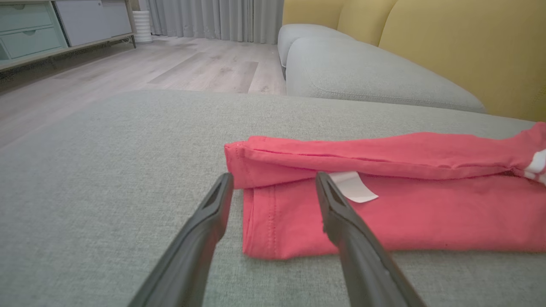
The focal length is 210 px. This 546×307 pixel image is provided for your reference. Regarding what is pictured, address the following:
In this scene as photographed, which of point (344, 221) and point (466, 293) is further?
point (466, 293)

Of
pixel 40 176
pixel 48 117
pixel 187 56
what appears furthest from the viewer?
pixel 187 56

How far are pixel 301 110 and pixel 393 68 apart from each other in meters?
0.563

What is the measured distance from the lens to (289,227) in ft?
0.481

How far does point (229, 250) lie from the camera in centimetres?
14.2

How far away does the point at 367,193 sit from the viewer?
0.583 ft

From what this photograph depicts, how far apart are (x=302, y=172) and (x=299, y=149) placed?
1.9 centimetres

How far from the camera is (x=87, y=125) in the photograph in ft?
0.875

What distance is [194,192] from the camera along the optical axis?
177 millimetres

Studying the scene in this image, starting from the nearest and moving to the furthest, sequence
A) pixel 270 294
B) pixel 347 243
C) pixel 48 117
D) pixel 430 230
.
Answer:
pixel 347 243, pixel 270 294, pixel 430 230, pixel 48 117

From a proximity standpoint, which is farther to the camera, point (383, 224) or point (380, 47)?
point (380, 47)

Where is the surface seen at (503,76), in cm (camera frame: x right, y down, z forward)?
(70.7, -26.6, 59.8)

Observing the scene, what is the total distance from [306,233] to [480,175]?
189 millimetres

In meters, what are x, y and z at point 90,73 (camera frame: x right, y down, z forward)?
(-1.412, -0.693, 1.552)

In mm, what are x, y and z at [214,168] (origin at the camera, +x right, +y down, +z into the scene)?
(-56, 5, 201)

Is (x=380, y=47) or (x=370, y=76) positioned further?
(x=380, y=47)

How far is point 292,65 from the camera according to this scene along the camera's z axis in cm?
107.2

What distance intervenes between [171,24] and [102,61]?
180.3cm

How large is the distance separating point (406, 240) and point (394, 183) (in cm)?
6.1

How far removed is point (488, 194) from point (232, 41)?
371.4cm

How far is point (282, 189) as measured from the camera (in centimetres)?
17.2

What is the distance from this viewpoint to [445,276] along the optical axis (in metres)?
0.134

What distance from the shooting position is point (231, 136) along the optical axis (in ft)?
0.812
